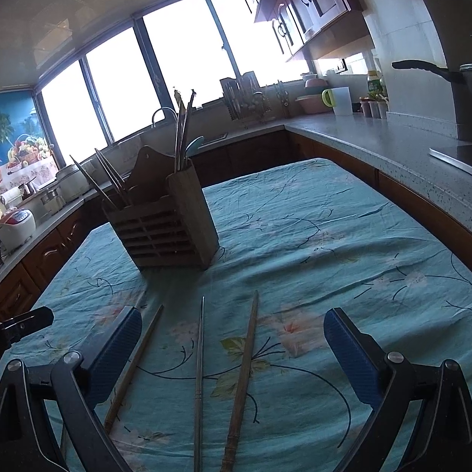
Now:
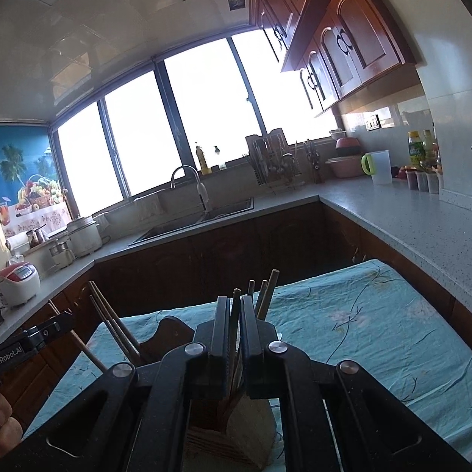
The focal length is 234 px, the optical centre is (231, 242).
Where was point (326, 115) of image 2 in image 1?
[296, 59]
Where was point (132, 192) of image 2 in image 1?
[115, 138]
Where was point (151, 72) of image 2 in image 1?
[130, 29]
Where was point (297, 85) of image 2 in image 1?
[269, 34]
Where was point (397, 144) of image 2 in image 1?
[361, 83]
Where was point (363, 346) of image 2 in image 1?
[292, 196]
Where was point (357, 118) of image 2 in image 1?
[328, 63]
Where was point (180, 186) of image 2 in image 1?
[160, 127]
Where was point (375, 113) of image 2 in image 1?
[342, 58]
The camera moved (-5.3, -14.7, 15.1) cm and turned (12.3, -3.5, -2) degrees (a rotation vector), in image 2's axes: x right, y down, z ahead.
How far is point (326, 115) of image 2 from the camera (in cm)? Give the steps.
Match in image 1: (296, 59)
Lens distortion: too large to triangulate
Depth by eye ≈ 157.7 cm
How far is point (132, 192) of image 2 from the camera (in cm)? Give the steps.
Match in image 1: (115, 138)
Lens distortion: too large to triangulate
Depth by eye ≈ 195.3 cm
